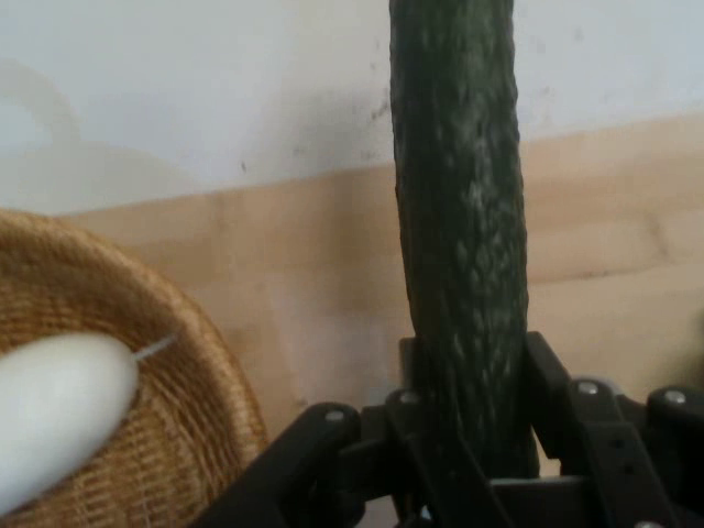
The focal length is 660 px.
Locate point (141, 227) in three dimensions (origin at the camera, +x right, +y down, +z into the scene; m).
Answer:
(-0.099, -0.017, 0.314)

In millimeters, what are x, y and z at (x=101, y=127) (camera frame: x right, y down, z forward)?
(-125, -68, 334)

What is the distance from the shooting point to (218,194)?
316mm

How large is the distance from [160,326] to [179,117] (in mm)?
132

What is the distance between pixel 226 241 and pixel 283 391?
0.075 meters

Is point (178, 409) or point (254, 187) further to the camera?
point (254, 187)

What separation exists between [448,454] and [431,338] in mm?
57

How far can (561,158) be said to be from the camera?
1.000 ft

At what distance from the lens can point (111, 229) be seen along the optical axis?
12.40 inches

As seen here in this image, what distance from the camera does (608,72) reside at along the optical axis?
317 mm

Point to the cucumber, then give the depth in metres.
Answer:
[463,242], 0.160 metres

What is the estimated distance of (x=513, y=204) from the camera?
0.538 ft

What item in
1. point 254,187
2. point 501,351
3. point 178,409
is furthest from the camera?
point 254,187

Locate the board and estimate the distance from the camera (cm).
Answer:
[319, 287], 29.6 cm

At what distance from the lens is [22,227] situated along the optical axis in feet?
0.778

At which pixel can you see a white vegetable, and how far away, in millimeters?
(54,417), 231 millimeters

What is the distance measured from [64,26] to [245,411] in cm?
25.1

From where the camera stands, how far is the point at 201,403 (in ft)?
0.851

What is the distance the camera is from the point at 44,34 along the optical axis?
13.91 inches

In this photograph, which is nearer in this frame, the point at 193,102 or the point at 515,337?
the point at 515,337
